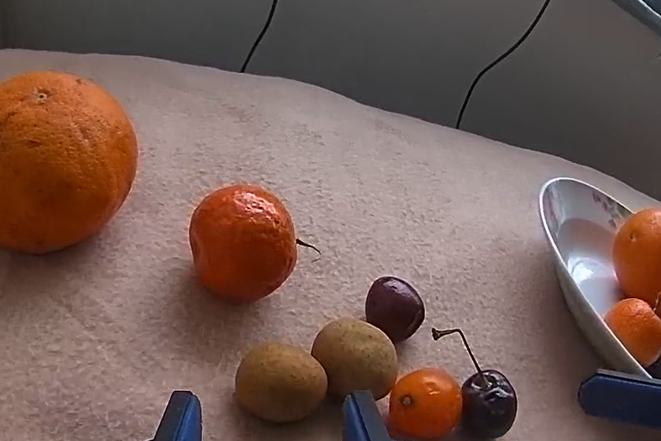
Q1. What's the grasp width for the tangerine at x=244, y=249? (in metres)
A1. 0.036m or so.

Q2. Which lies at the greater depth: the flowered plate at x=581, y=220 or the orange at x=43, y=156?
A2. The flowered plate lies farther out.

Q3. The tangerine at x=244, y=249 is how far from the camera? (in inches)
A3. The camera is 6.2in from the tangerine at x=244, y=249.

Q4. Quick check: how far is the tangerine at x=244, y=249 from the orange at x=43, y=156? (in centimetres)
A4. Looks like 7.2cm.

